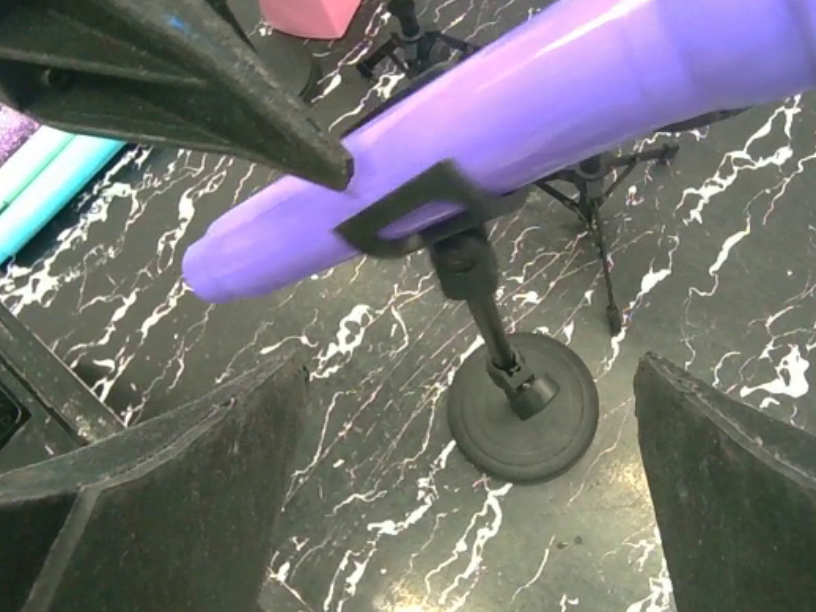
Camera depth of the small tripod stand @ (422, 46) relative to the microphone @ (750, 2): farther.
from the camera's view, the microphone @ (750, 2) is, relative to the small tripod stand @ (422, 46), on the right.
